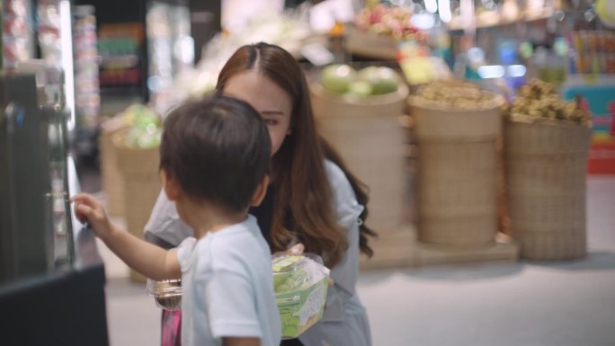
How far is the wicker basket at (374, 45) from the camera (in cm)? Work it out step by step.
Edge pixels: (345, 38), (396, 50)
Physical span ≈ 39.6 cm
Span in pixels = √((396 - 345)² + (50 - 38)²) = 52 px
Focal length ≈ 870 px
Depth = focal length · physical span / span in pixels = 870 · 39.6 / 52 = 662.5 cm
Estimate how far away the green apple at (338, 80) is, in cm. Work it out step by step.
Edge pixels: (319, 77), (356, 77)
Physical span ≈ 22.6 cm
Span in pixels = 356 - 319 = 37 px
Depth = focal length · physical span / span in pixels = 870 · 22.6 / 37 = 531.4 cm
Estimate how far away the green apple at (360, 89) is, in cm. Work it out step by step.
Edge pixels: (348, 86), (372, 89)
Physical span ≈ 15.4 cm
Span in pixels = √((372 - 348)² + (89 - 86)²) = 24 px
Depth = focal length · physical span / span in pixels = 870 · 15.4 / 24 = 558.2 cm
